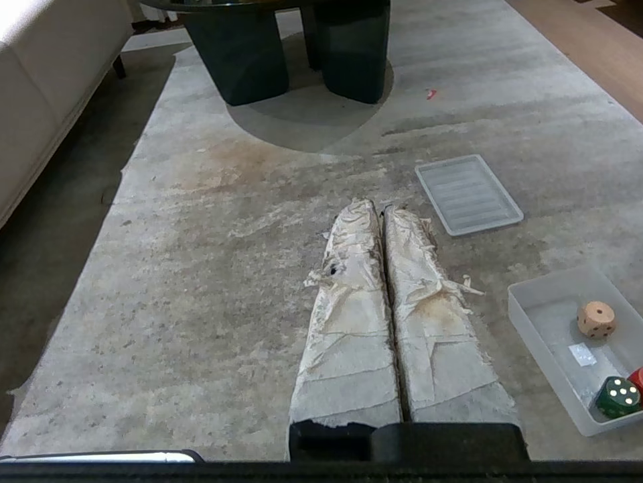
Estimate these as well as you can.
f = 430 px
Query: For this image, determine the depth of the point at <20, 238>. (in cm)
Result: Looks like 120.3 cm.
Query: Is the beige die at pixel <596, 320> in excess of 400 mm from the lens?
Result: Yes
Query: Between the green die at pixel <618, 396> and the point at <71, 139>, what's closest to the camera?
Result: It's the green die at pixel <618, 396>.
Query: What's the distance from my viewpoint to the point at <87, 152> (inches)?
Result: About 58.1 in.
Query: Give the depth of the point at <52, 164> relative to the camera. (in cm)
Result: Estimated at 144.9 cm.
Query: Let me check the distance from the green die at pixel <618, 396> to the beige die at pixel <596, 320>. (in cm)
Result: Estimated: 13.8 cm.
